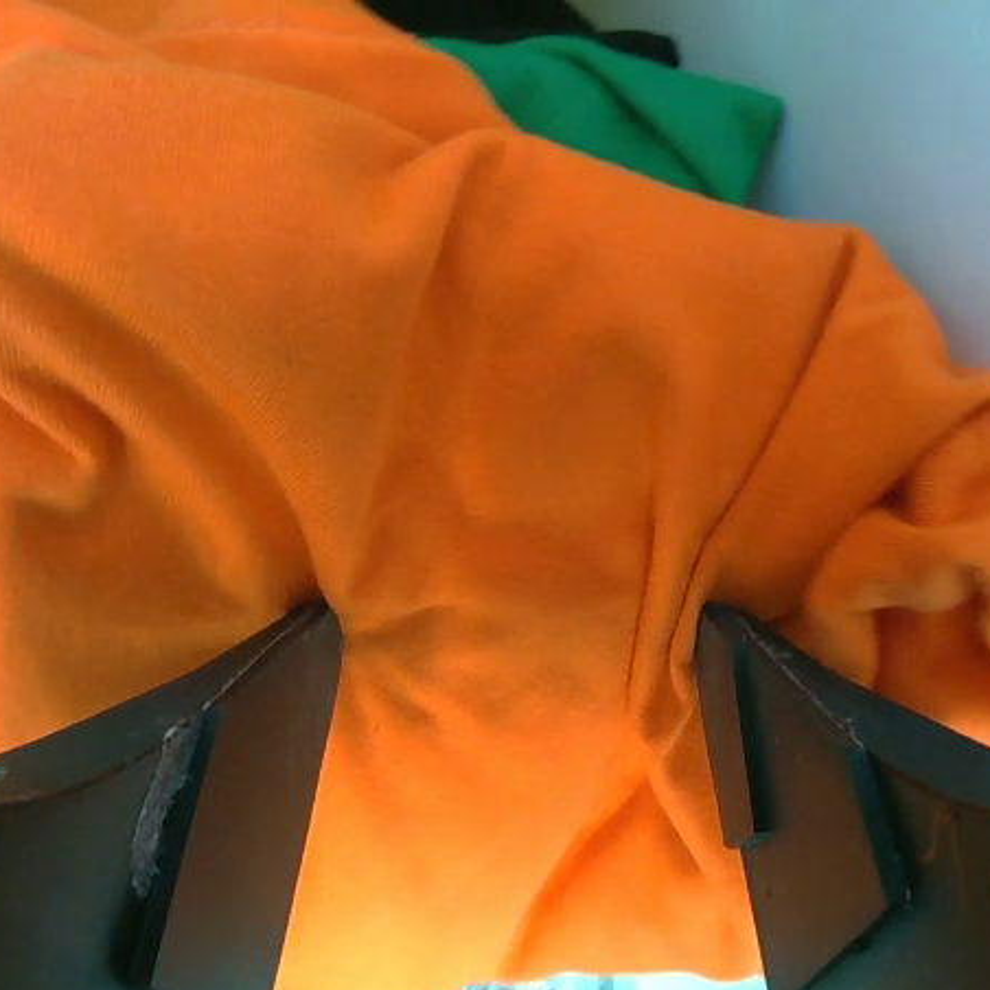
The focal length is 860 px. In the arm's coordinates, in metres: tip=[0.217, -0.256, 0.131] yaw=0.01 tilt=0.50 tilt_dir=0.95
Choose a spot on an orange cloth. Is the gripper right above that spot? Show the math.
Orange cloth: pixel (226, 318)
Spot straight below the gripper: (517, 628)
Offset right in the image ≈ -0.039 m
Offset up in the image ≈ 0.055 m
Image right, in the arm's axes = (cos(yaw), sin(yaw)) = (cos(0.01), sin(0.01)) = (1.000, 0.010)
Image up, in the arm's axes = (-sin(yaw), cos(yaw)) = (-0.010, 1.000)
Move = offset right × image right + offset up × image up = -0.039 × (1.000, 0.010) + 0.055 × (-0.010, 1.000) = (-0.040, 0.055) m
Target = tip + move = (0.217, -0.256) + (-0.040, 0.055) = (0.177, -0.201) m
Length of the move = √((-0.040)² + 0.055²) = 0.068 m
Lined up (within 0.02 m)? 0.068 ≥ 0.02, so no
